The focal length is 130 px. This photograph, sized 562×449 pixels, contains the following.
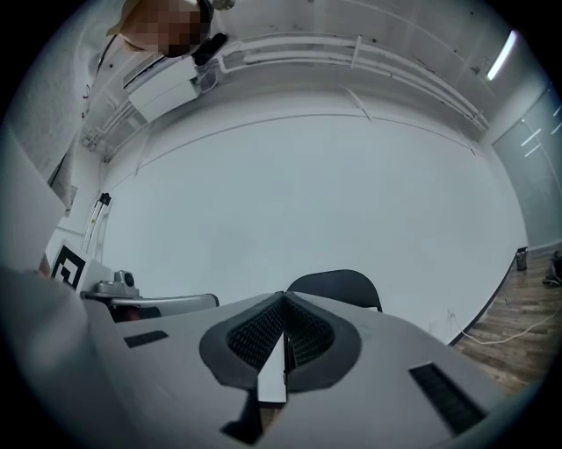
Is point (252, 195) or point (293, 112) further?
point (293, 112)

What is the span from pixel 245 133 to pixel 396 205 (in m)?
1.135

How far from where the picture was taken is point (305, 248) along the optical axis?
622 millimetres

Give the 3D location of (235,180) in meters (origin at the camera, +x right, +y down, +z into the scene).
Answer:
(-0.281, -0.267, 0.749)

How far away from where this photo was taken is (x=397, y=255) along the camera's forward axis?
0.570 m

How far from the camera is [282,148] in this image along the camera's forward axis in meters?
0.792

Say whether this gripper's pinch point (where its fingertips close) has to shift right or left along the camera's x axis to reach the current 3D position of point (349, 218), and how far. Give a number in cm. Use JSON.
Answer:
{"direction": "right", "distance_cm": 35.7}

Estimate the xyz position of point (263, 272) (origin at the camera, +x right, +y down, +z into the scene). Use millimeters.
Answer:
(-89, 226, 602)

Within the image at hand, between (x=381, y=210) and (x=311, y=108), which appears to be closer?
(x=381, y=210)

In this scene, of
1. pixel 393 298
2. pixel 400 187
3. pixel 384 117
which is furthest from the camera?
pixel 384 117

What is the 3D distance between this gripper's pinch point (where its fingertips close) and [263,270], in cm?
53.1

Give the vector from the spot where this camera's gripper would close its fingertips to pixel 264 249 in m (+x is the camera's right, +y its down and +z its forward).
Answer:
(-0.080, 0.068, 0.525)

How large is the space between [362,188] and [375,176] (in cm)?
14.6

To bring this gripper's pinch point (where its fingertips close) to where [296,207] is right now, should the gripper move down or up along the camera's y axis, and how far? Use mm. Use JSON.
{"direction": "up", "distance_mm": 142}

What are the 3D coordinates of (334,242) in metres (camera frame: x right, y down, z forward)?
(0.252, 0.087, 0.621)

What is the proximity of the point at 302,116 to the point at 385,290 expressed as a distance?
1303mm

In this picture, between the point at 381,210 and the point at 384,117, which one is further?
the point at 384,117

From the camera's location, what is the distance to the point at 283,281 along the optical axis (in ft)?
1.921

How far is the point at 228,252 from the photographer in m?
0.638

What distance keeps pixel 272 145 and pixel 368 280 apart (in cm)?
96.8

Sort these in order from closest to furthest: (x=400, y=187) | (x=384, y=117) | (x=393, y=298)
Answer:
(x=393, y=298) → (x=400, y=187) → (x=384, y=117)

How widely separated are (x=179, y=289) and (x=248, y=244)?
501 mm

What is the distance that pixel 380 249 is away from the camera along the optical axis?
590mm

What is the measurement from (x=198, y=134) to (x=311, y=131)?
37.84 inches

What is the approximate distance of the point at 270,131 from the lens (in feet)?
2.787

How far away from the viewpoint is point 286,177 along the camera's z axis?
0.730m

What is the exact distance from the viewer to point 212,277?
0.608 meters
